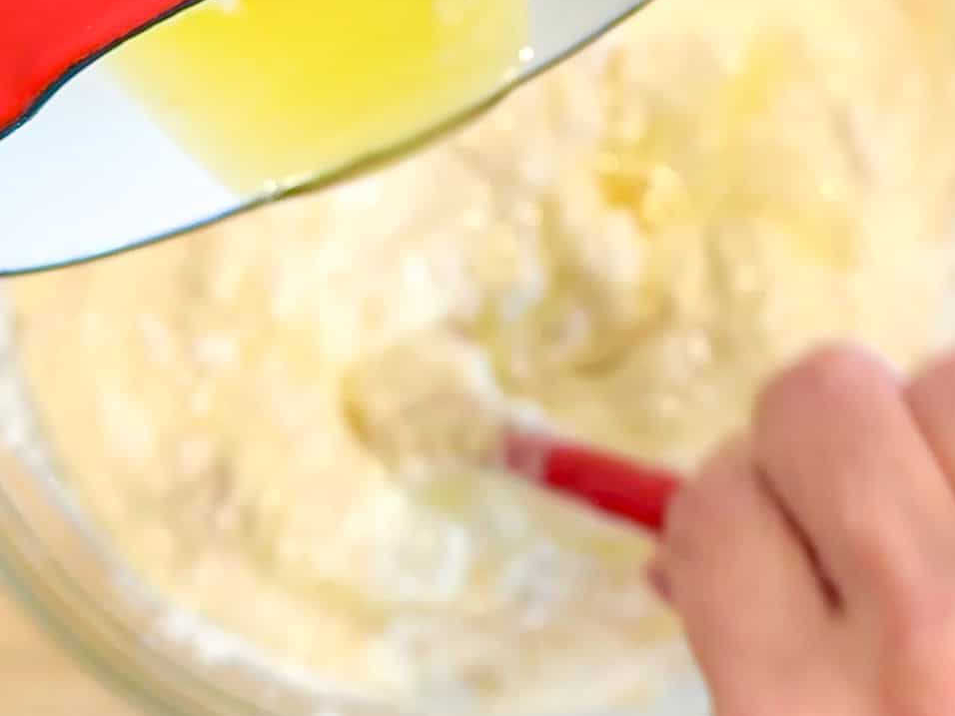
How far off is the red spatula handle located at (593, 477) from the pool of yellow butter located at (341, 50)? (in m) Return JSON.
=> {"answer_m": 0.099}
